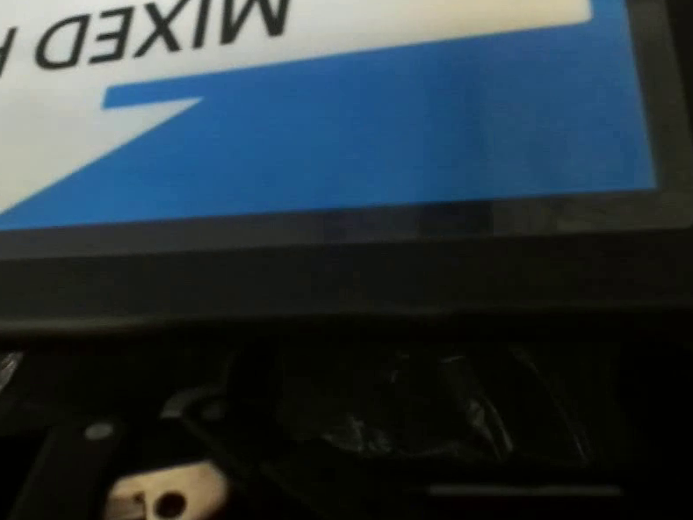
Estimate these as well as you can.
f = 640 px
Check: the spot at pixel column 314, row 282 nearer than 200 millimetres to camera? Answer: Yep
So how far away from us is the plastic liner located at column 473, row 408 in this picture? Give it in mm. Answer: The plastic liner located at column 473, row 408 sits about 487 millimetres away.
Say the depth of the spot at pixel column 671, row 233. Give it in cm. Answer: I'd say 10.8 centimetres.
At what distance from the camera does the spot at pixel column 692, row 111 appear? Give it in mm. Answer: Its depth is about 115 millimetres.
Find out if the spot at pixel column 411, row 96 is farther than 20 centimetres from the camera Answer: Nope
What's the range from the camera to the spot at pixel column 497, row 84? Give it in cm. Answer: Close to 12.7 centimetres.
